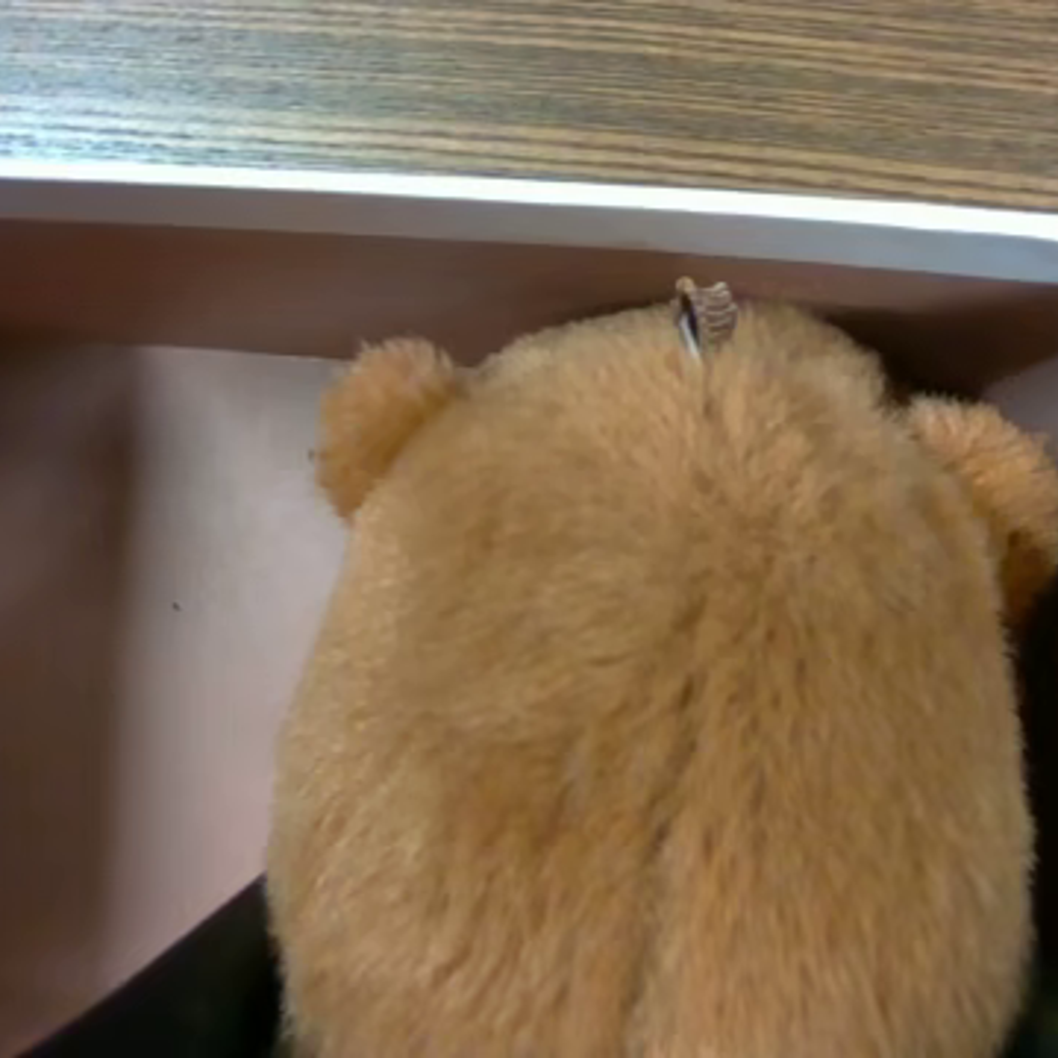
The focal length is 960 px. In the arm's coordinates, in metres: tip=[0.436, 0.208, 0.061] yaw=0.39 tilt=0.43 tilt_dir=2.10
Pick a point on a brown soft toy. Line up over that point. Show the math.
Brown soft toy: pixel (653, 836)
Going straight down, the gripper lands at: (632, 875)
Error right in the image ~ 0.003 m
Error up in the image ~ 0.014 m
Image right, in the arm's axes = (cos(yaw), sin(yaw)) = (cos(0.39), sin(0.39)) = (0.925, 0.380)
Image up, in the arm's axes = (-sin(yaw), cos(yaw)) = (-0.380, 0.925)
Move = error right * image right + error up * image up = 0.003 * (0.925, 0.380) + 0.014 * (-0.380, 0.925) = (-0.003, 0.014) m
Goal = tip + move = (0.436, 0.208) + (-0.003, 0.014) = (0.433, 0.222) m
Distance to move = sqrt((-0.003)**2 + 0.014**2) = 0.014 m
Lined up before moving (within 0.02 m)? 0.014 < 0.02, so yes
